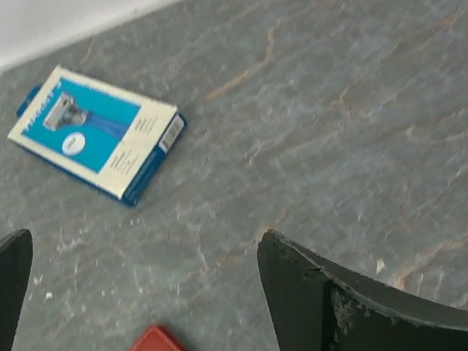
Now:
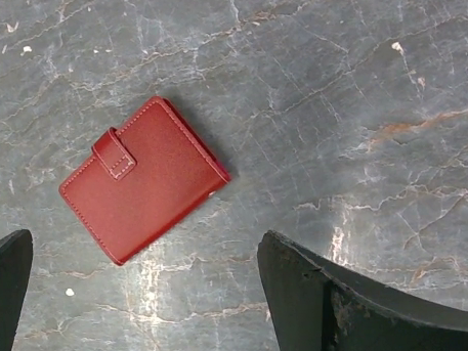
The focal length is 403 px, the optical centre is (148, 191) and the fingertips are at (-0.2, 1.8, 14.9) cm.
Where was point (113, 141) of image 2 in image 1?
out of view
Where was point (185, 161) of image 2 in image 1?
out of view
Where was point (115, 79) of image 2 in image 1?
[119, 313]
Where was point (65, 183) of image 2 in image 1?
out of view
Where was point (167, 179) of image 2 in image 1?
out of view
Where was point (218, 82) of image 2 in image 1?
[198, 308]
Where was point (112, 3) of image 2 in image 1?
[113, 258]
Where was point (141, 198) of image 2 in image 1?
out of view
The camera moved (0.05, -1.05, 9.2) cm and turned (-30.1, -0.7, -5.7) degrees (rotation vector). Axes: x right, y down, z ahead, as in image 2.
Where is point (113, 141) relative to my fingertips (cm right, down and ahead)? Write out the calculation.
Same point in image 1: out of view, so can't triangulate
Depth ~ 28.2 cm
Right of the camera = (x - centre x) * depth / focal length = (113 - 148) * 28.2 / 403 = -2.4 cm
Down from the camera = (y - centre y) * depth / focal length = (141 - 191) * 28.2 / 403 = -3.5 cm
From the fingertips = (right, down, depth) - fingertips = (-2.4, -3.5, 28.2) - (-0.2, 1.8, 14.9) = (-2.2, -5.3, 13.3) cm
Between the fingers? no
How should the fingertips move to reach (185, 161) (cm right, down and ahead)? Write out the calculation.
Same point in image 1: out of view, so can't triangulate
Depth ~ 27.0 cm
Right of the camera = (x - centre x) * depth / focal length = (185 - 148) * 27.0 / 403 = 2.5 cm
Down from the camera = (y - centre y) * depth / focal length = (161 - 191) * 27.0 / 403 = -2.0 cm
From the fingertips = (right, down, depth) - fingertips = (2.5, -2.0, 27.0) - (-0.2, 1.8, 14.9) = (2.7, -3.8, 12.1) cm
Between the fingers? no
